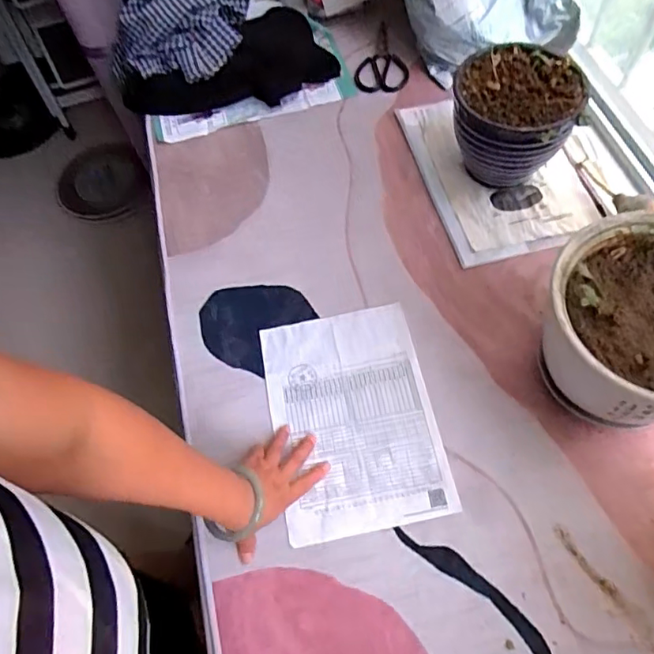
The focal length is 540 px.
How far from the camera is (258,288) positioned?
2.677 ft

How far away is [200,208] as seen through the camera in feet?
2.998

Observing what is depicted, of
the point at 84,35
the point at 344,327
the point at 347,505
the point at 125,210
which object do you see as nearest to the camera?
the point at 347,505

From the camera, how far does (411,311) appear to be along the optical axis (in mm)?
781

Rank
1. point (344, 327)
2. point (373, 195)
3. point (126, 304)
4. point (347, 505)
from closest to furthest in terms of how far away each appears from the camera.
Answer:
point (347, 505) < point (344, 327) < point (373, 195) < point (126, 304)

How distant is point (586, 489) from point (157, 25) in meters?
1.089

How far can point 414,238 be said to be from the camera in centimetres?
81.5

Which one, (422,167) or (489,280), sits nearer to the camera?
(489,280)

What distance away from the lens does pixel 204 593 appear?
63.8cm

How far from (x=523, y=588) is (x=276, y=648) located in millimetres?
280

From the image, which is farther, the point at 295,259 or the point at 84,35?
the point at 84,35

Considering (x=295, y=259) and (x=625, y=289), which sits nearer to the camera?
(x=625, y=289)

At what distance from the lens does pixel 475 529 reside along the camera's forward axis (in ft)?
2.094

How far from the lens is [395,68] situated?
1.017 m

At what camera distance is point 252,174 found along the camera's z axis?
924 millimetres

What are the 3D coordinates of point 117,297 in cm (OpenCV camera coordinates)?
(-79.7, -11.4, 207.3)

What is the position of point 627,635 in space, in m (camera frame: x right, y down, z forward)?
(0.320, 0.328, 0.584)

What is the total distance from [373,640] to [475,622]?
4.44 inches

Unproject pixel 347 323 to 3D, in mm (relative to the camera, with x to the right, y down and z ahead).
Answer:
(30, -6, 785)

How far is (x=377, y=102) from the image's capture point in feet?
3.209

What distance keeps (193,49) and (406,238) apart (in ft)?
1.855

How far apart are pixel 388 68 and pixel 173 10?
0.420 m

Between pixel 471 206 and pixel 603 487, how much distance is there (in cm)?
44.0
